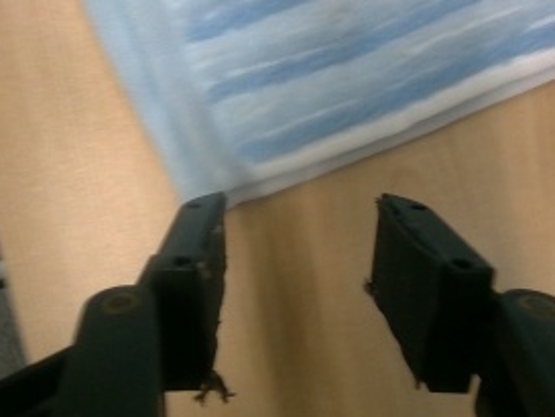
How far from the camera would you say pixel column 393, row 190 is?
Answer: 14.1 cm
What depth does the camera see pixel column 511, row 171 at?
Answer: 14.5 cm
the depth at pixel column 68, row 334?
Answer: 13.4 cm
